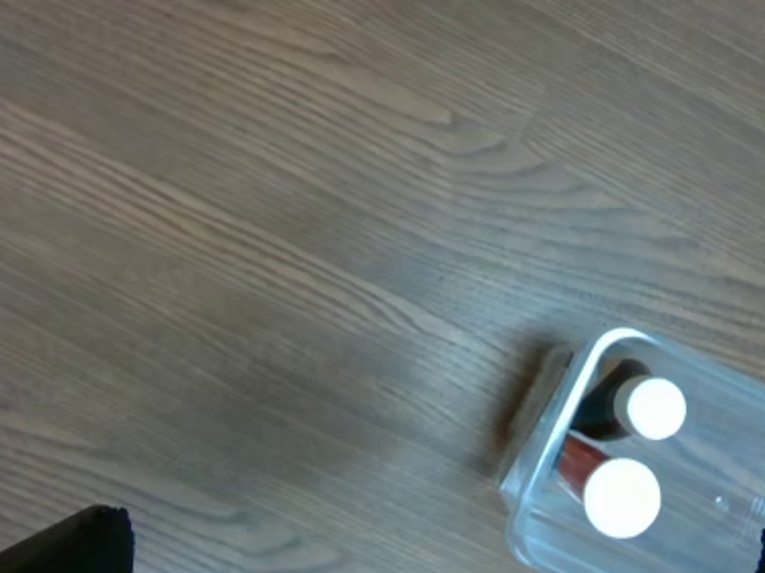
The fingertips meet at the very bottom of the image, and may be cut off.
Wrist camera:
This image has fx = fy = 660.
How far is the white cap seen at (622, 487) from the end effector fingertips? [centimeters] Number only.
20.9

How far must the end effector move forward until its tips are level with the container seen at (759, 463)? [centimeters] Number only.
28.2

Looking at the image, is the container seen at (759, 463) situated on the gripper's left or right?
right

